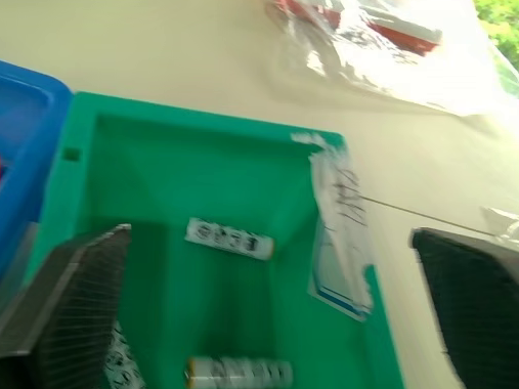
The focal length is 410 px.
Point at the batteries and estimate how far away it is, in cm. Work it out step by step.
Position in the image: (230, 240)
Edges: (186, 228), (272, 250)
Span in the image = √((272 - 186)² + (250 - 228)²) = 89 px
Actual span ≈ 5.0 cm
Depth = focal length · actual span / span in the image = 410 · 5.0 / 89 = 23.0 cm
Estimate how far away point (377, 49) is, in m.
0.361
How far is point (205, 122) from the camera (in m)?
0.172
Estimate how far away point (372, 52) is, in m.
0.358
